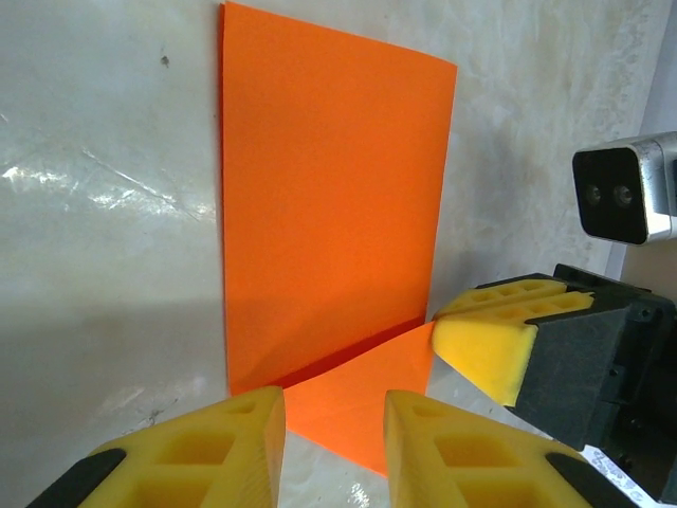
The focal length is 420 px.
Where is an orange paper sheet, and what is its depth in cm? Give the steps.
Location: (336, 116)
Edge pixels: (305, 435), (340, 33)
Apparent size = √((340 - 305)² + (435 - 33)²) = 404 px
True size ≈ 13.1 cm
Distance from the camera = focal length · true size / apparent size = 420 · 13.1 / 404 = 13.6 cm
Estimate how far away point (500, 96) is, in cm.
21.6
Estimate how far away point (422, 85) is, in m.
0.159
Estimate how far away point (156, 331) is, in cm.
9.9
